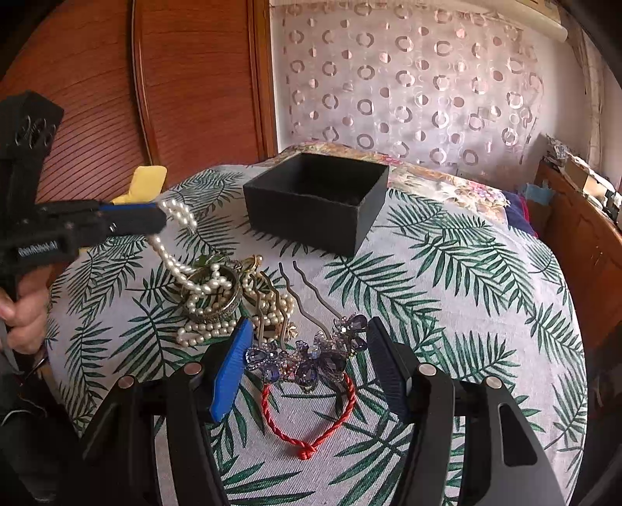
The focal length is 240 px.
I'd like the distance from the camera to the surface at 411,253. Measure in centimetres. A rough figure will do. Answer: About 23 cm.
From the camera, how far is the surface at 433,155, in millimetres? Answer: About 1696 mm.
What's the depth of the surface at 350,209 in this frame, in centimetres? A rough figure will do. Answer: About 20 cm.
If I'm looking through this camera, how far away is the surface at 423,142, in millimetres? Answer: About 1666 mm.
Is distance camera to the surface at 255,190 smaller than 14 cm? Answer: No.
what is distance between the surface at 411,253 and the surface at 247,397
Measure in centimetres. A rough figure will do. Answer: About 20 cm.
